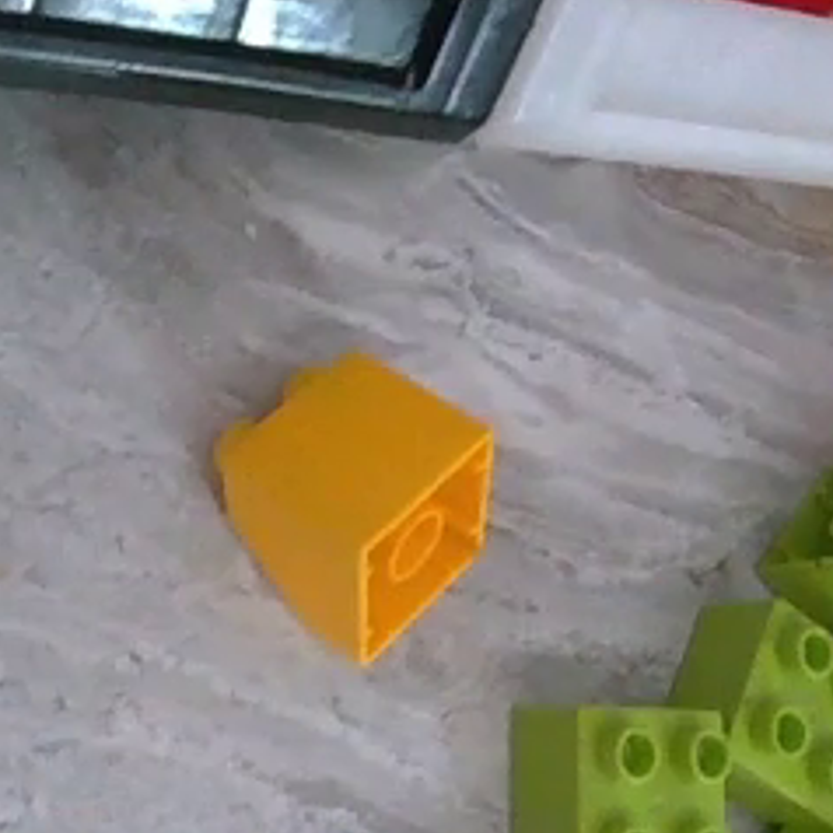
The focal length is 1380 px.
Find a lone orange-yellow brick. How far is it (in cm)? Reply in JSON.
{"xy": [362, 502], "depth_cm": 20.3}
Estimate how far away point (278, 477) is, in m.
0.21
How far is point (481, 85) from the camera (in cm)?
21.0
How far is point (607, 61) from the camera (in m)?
0.22
